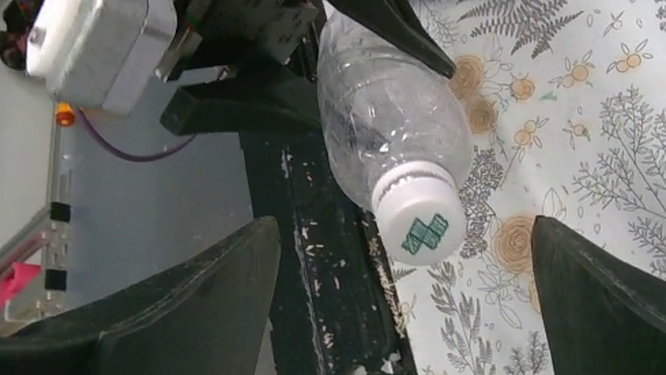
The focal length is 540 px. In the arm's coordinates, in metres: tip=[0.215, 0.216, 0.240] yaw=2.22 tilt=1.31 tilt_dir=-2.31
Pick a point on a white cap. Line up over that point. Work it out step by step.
White cap: pixel (414, 201)
Spot straight below the gripper: (617, 306)
Gap right in the picture ≈ -0.009 m
Gap up in the picture ≈ 0.014 m
Picture right, in the arm's axes = (cos(yaw), sin(yaw)) = (cos(2.22), sin(2.22)) = (-0.605, 0.797)
Picture up, in the arm's axes = (-sin(yaw), cos(yaw)) = (-0.797, -0.605)
Move = gap right * picture right + gap up * picture up = -0.009 * (-0.605, 0.797) + 0.014 * (-0.797, -0.605) = (-0.006, -0.016) m
Goal = tip + move = (0.215, 0.216) + (-0.006, -0.016) = (0.209, 0.200) m
Distance to move = sqrt((-0.006)^2 + (-0.016)^2) = 0.017 m
Already lined up (within 0.02 m)? 0.017 < 0.02, so yes
